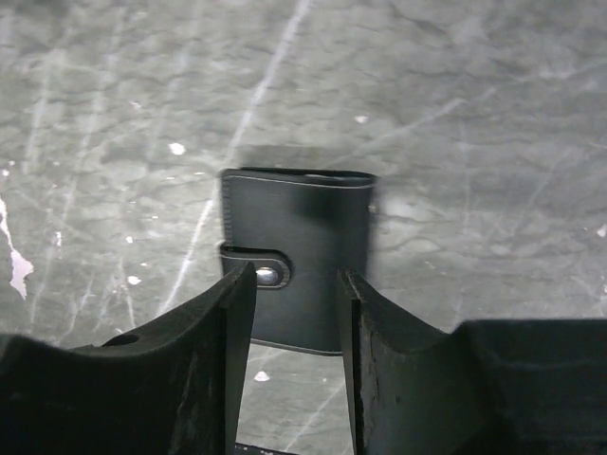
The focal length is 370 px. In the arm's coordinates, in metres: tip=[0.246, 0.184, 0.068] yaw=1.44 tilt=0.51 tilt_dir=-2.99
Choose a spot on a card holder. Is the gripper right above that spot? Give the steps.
Card holder: pixel (298, 223)
Where the gripper would land: (316, 228)
Error right in the picture ≈ -0.009 m
Error up in the picture ≈ 0.003 m
Picture right, in the arm's axes = (cos(yaw), sin(yaw)) = (cos(1.44), sin(1.44)) = (0.130, 0.991)
Picture up, in the arm's axes = (-sin(yaw), cos(yaw)) = (-0.991, 0.130)
Move = error right × picture right + error up × picture up = -0.009 × (0.130, 0.991) + 0.003 × (-0.991, 0.130) = (-0.004, -0.009) m
Goal = tip + move = (0.246, 0.184) + (-0.004, -0.009) = (0.242, 0.175) m
Distance to move = √((-0.004)² + (-0.009)²) = 0.010 m
Lined up (within 0.02 m)? 0.010 < 0.02, so yes
